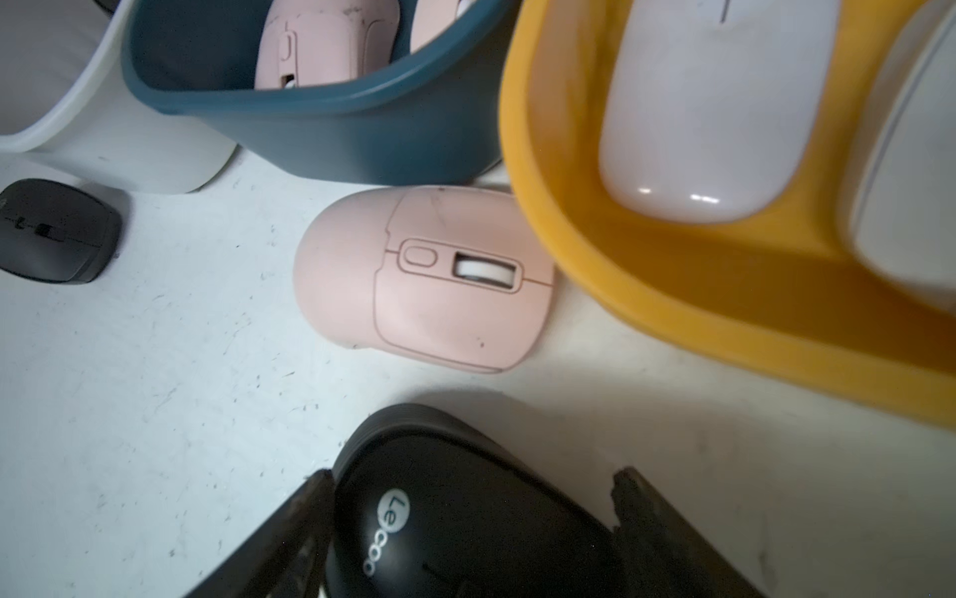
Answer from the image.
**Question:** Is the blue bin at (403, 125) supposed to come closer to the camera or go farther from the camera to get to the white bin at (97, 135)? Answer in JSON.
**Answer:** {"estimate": "farther"}

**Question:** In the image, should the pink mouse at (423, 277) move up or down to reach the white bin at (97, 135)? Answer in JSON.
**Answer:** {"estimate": "up"}

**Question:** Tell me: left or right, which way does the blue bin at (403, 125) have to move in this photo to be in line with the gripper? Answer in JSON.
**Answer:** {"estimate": "right"}

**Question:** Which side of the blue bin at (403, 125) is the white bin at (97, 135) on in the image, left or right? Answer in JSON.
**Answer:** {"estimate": "left"}

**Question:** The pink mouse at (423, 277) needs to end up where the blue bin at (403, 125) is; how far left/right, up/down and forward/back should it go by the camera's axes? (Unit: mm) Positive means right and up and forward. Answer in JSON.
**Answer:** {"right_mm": -6, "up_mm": 42, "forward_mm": -2}

